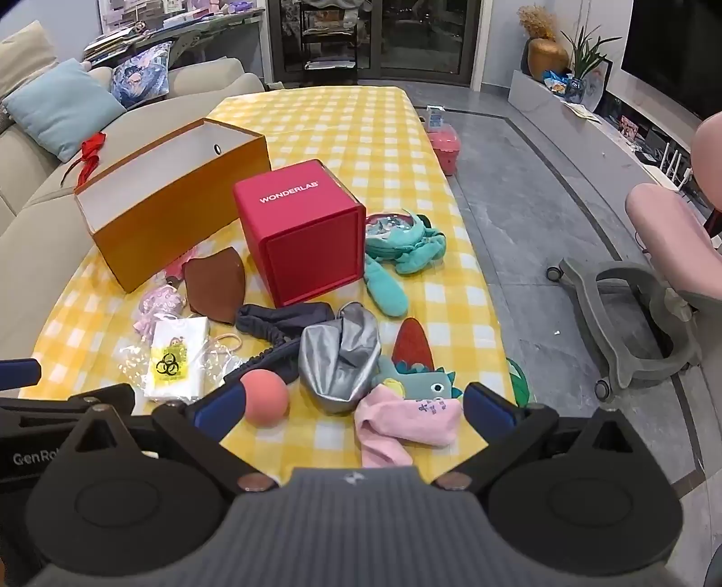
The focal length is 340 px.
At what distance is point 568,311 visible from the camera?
87.2 cm

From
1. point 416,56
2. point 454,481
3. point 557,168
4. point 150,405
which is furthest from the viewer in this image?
point 416,56

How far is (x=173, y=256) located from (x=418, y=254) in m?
0.338

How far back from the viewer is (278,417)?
287mm

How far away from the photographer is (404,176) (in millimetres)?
565

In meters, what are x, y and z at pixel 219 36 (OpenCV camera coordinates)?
(-1.017, -2.005, 1.775)

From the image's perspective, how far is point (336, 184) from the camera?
0.346m

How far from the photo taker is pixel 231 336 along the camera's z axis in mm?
360

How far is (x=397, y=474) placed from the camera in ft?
0.201

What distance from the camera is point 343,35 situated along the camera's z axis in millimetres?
1789

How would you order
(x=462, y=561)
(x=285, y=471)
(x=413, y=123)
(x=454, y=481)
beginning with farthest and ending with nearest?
(x=413, y=123)
(x=285, y=471)
(x=454, y=481)
(x=462, y=561)

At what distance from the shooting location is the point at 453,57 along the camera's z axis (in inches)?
85.56

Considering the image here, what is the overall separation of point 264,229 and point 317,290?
111mm

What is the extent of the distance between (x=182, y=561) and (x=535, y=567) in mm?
54

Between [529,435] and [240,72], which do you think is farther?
[240,72]

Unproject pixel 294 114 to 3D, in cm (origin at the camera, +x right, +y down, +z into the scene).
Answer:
(-15.9, -49.0, 76.7)

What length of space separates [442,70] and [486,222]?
2.054 m

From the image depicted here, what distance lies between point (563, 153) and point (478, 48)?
1190 mm

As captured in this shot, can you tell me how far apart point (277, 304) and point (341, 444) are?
169mm

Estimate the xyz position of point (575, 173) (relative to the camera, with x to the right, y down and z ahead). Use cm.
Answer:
(116.7, -69.9, 142.2)

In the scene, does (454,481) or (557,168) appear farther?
(557,168)

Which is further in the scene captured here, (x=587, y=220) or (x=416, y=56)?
(x=416, y=56)

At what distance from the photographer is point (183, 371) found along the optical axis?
1.030ft
